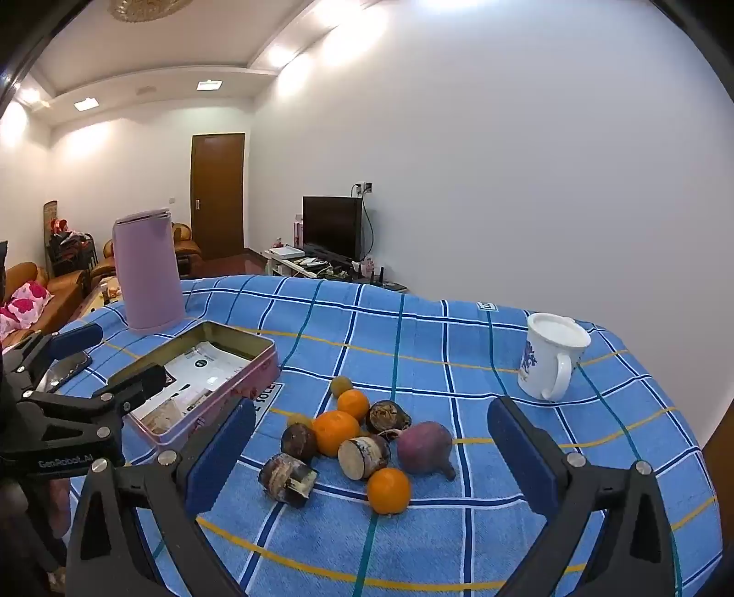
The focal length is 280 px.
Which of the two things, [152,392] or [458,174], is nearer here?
[152,392]

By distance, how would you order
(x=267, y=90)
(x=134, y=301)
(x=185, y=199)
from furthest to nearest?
(x=185, y=199), (x=267, y=90), (x=134, y=301)

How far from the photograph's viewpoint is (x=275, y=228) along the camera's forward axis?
3.179 metres

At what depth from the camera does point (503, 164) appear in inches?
43.10

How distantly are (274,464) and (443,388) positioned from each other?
23.3cm

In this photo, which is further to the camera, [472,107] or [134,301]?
[472,107]

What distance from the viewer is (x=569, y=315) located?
1.026 meters

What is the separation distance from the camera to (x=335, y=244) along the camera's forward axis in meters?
2.057

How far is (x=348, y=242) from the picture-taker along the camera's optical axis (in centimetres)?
193.7

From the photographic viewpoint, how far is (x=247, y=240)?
4.116 meters

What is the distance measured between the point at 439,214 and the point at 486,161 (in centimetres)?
41.0

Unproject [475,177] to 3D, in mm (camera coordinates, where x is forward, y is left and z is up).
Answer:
(1223, -527, 700)

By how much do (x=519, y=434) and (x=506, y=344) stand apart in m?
0.376

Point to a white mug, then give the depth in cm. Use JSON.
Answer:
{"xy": [550, 356], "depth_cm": 29.8}

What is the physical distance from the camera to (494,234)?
123.6cm

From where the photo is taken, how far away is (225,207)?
12.205ft

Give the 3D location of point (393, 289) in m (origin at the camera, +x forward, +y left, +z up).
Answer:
(1.768, -0.141, 0.172)

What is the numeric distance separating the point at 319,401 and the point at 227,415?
23.6cm
